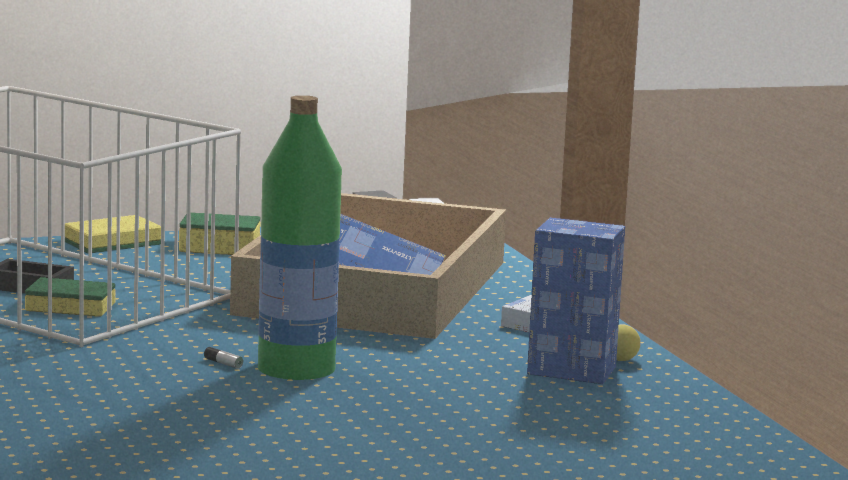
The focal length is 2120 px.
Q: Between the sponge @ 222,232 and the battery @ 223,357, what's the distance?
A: ~0.49 meters
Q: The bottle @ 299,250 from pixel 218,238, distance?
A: ~0.56 meters
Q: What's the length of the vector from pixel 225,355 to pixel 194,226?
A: ~0.50 meters
